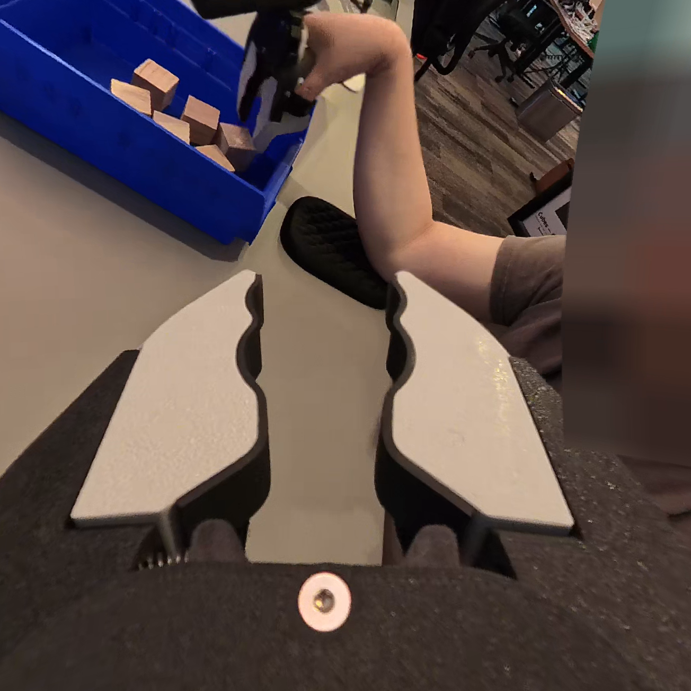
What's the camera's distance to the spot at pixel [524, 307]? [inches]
20.5 in or so.
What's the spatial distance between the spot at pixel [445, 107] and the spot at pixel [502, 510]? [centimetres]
Best guess: 354.2 cm.
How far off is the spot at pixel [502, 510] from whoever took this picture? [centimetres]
Depth: 6.7 cm.
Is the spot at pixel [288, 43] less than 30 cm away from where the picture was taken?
no
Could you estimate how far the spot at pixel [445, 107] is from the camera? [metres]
I'd say 3.026 m.
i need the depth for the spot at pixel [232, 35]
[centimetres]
70.8 cm from the camera.
